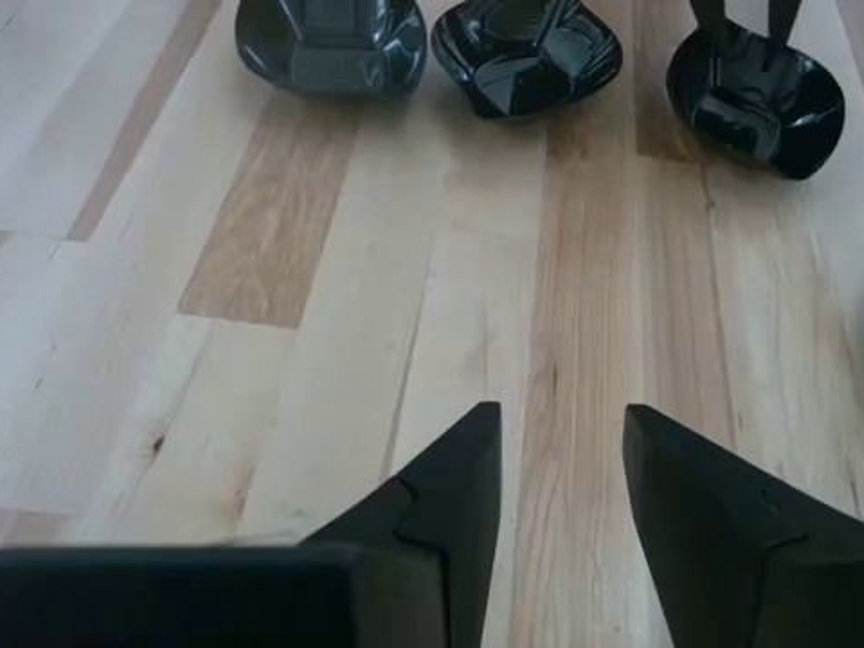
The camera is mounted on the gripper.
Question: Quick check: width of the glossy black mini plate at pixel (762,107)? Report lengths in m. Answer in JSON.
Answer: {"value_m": 0.055}

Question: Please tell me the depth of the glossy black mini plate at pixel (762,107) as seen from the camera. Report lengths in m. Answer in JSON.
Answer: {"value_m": 0.278}

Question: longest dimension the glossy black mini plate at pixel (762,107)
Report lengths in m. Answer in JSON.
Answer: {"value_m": 0.086}

